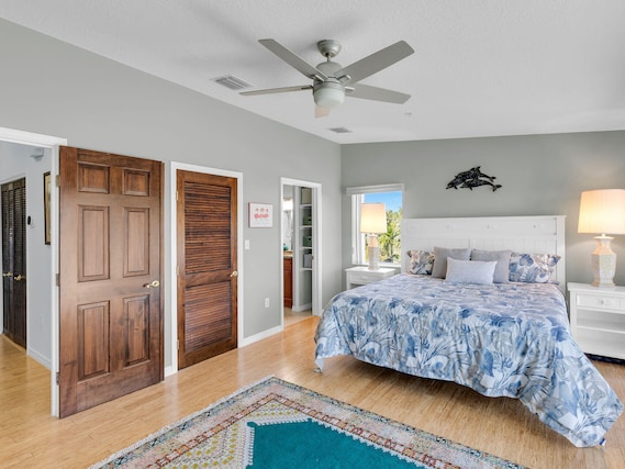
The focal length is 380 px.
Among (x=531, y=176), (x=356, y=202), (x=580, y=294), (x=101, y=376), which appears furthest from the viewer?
(x=356, y=202)

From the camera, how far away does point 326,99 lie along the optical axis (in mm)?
2547

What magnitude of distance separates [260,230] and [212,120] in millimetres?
1382

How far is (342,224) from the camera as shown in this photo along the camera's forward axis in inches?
242

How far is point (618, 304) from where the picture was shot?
3.70 m

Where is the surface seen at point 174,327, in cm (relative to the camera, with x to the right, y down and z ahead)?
(-131, 89, 363)

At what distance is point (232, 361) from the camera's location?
12.7 feet

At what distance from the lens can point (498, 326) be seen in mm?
2772

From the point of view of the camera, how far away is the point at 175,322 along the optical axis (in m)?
3.64

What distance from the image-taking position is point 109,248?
3.06 metres

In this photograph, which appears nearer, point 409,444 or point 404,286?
point 409,444

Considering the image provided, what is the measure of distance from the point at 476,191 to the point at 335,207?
6.81 ft

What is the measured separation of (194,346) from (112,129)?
216 cm

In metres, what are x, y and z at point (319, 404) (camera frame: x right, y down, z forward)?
(0.05, 1.32, 2.92)

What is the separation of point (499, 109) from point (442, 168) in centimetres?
147

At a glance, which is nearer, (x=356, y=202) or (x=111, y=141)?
(x=111, y=141)

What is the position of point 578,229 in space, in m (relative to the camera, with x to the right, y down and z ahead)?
(3.03, -0.06, 4.23)

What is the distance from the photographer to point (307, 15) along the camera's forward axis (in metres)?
2.30

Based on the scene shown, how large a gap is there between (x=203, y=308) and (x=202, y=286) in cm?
23

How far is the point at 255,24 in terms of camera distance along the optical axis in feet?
7.95

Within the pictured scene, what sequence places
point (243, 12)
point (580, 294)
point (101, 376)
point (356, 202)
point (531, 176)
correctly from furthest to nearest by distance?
1. point (356, 202)
2. point (531, 176)
3. point (580, 294)
4. point (101, 376)
5. point (243, 12)

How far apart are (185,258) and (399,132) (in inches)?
126

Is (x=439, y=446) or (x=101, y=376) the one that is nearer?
(x=439, y=446)
